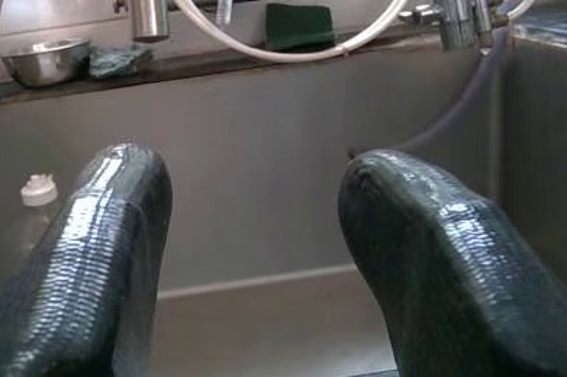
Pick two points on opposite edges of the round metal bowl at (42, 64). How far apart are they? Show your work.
Real span ≈ 7.1 cm
Opposite edges: (8, 71), (88, 55)
Span in the image = √((88 - 8)² + (71 - 55)²) = 82 px
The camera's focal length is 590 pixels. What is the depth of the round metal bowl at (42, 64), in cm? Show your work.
Depth = focal length × real span / span in the image = 590 × 7.1 / 82 = 51.1 cm
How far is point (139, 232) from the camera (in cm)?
7.4
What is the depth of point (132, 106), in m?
0.519
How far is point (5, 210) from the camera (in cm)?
54.4
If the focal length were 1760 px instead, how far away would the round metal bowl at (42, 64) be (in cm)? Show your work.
Depth = focal length × real span / span in the image = 1760 × 7.1 / 82 = 152.4 cm
